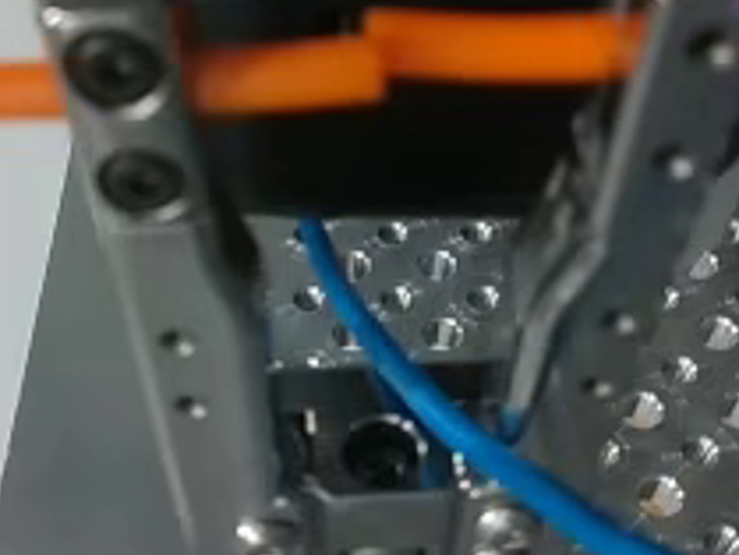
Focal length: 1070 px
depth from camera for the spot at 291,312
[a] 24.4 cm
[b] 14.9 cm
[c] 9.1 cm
a
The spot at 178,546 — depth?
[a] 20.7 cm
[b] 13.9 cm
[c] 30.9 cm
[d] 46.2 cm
a
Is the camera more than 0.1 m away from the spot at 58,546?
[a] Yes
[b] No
a
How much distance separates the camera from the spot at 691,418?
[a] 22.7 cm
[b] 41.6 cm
a
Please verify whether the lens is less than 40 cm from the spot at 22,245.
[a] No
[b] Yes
b
